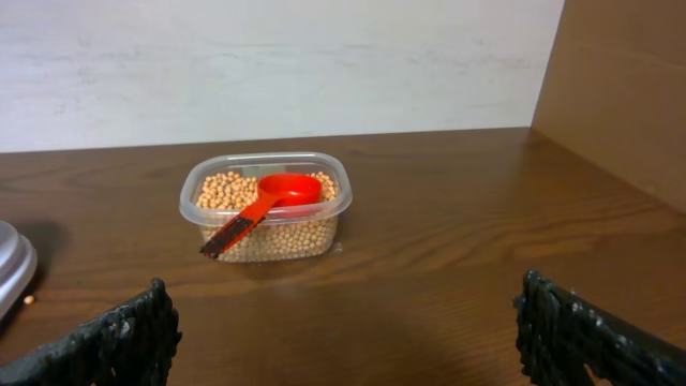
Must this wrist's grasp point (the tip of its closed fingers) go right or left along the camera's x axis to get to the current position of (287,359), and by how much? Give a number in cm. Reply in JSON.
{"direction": "left", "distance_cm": 3.8}

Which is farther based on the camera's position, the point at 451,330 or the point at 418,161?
the point at 418,161

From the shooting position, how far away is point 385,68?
592 mm

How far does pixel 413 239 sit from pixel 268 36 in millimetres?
371

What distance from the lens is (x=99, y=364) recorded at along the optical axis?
0.07 meters

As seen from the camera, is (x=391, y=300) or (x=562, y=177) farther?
(x=562, y=177)

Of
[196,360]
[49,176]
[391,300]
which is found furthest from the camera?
[49,176]

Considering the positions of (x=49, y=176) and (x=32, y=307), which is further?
(x=49, y=176)

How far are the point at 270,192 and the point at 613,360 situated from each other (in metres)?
0.32

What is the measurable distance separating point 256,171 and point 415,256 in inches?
7.63

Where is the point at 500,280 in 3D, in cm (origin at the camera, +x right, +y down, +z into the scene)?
(15.4, 8.6, 33.3)

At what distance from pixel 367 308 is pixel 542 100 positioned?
1.963ft

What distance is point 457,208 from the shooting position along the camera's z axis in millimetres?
442

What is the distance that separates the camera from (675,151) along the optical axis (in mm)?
457

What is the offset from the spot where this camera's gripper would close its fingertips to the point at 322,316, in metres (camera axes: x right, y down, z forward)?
(-0.015, 0.070, 0.196)

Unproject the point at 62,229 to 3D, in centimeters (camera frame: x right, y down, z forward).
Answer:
(-30.6, 4.3, 38.1)

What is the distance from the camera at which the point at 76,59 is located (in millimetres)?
483

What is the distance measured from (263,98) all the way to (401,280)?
1.261 feet

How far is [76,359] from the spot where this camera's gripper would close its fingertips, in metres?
0.06

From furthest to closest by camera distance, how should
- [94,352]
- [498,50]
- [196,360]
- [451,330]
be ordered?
[498,50] → [451,330] → [196,360] → [94,352]

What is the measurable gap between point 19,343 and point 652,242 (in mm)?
616

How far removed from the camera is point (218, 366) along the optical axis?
25.1 cm

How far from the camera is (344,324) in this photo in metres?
0.28

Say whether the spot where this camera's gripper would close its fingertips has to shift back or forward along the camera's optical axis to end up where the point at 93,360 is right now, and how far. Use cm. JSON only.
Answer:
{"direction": "back", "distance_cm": 2.6}

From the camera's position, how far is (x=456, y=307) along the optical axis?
0.997ft

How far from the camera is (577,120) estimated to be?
0.60 meters

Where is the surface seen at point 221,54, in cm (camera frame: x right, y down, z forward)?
(-17.8, -20.6, 52.1)
